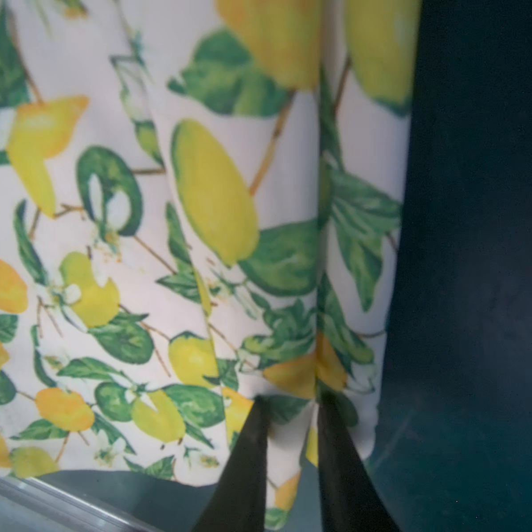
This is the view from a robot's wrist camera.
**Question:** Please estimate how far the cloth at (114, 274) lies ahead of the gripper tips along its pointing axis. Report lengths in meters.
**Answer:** 0.009 metres forward.

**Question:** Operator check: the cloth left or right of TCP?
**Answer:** Hmm, left.

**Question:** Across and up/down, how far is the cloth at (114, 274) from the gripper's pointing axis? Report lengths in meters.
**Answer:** It's 0.046 metres left and 0.044 metres up.

